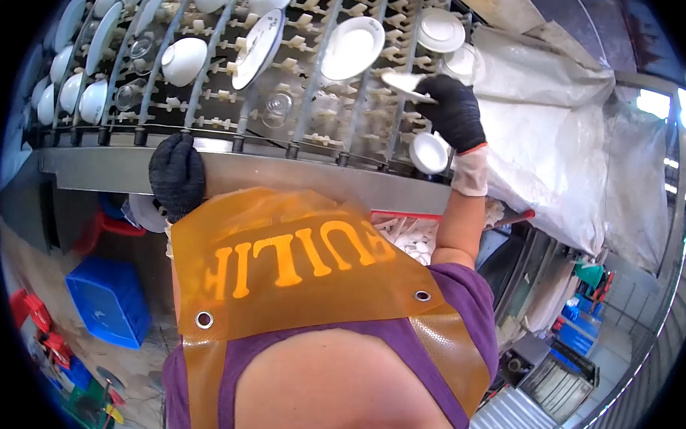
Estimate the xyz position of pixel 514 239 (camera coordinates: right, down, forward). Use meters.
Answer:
(1.189, 0.180, 1.283)

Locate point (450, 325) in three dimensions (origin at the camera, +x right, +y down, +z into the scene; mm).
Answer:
(89, 94, 163)

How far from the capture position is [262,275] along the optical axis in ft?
0.622

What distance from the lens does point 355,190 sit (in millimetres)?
458

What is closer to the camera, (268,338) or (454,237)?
(268,338)

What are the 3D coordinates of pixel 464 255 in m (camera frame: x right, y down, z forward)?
(0.202, 0.070, 0.347)

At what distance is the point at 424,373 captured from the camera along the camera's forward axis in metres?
0.137

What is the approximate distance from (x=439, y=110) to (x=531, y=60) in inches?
21.78

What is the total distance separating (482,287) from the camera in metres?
0.251

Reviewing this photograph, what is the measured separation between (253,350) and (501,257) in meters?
1.841

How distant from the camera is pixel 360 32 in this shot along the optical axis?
339 mm

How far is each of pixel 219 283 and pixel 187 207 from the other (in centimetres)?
17.8

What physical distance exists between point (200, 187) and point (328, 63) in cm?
32.7

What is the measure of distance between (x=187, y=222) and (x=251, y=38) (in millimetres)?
343

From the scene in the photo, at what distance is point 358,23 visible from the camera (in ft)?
1.102

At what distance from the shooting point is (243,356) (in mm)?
130

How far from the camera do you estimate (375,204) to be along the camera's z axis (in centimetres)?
49.2

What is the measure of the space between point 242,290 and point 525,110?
82.3 cm

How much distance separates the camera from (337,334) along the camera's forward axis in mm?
145
